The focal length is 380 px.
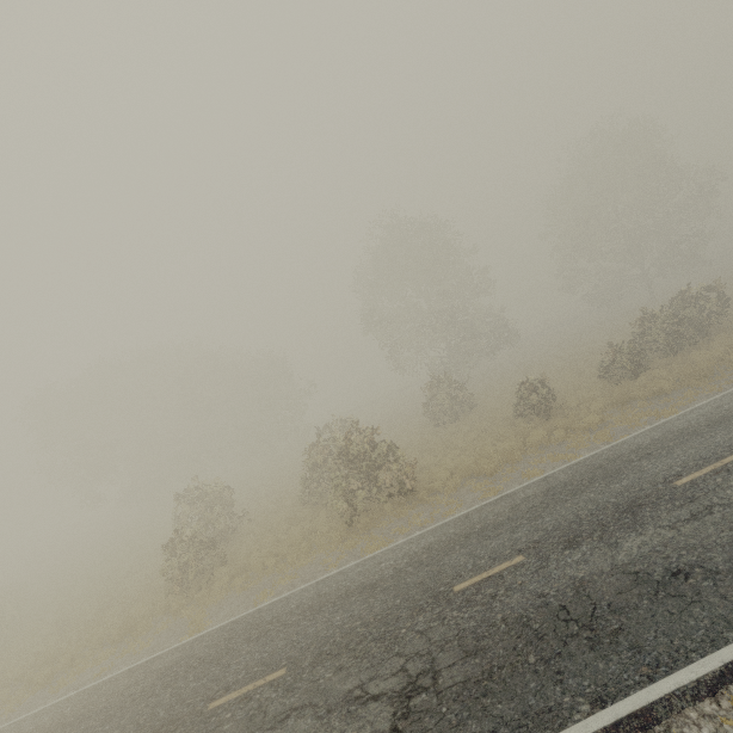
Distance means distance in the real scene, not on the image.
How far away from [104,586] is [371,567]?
62.7ft

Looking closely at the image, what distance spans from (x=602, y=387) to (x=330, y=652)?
17140 mm

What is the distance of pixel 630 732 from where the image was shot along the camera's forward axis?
495cm

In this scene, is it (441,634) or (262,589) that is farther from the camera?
(262,589)

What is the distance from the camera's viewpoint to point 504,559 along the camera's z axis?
29.6 feet

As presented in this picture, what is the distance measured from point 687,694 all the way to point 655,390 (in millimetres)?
13561

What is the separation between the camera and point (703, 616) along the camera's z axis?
5882 mm

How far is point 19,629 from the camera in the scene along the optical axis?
64.9ft

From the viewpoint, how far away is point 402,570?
10422 millimetres

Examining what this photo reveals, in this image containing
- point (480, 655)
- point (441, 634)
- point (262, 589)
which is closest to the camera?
point (480, 655)

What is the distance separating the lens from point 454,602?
8317 mm

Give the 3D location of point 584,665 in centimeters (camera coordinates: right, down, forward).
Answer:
(334, 459, 590)

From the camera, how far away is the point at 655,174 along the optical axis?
33248mm

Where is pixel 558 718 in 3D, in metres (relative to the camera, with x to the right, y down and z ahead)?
(2.67, 4.91, 5.37)

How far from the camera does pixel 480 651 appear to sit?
6.86 m

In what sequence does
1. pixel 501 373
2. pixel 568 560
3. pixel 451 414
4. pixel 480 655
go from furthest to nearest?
pixel 501 373 → pixel 451 414 → pixel 568 560 → pixel 480 655

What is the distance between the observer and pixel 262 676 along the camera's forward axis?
336 inches

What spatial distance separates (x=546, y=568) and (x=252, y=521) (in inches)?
702

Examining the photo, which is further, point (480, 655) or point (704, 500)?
point (704, 500)

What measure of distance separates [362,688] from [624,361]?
697 inches

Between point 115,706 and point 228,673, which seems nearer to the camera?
point 228,673
